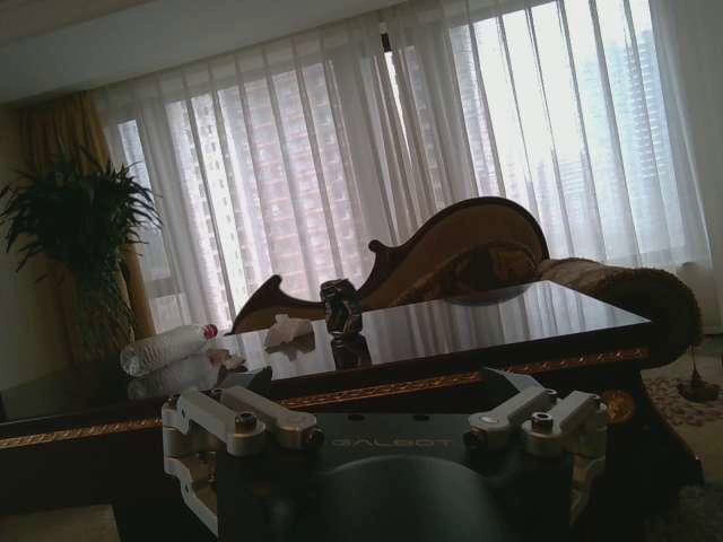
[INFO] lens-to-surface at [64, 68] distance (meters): 2.44
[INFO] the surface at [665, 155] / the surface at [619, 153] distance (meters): 0.26
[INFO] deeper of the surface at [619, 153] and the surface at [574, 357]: surface at [619, 153]
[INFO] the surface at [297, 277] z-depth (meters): 2.88
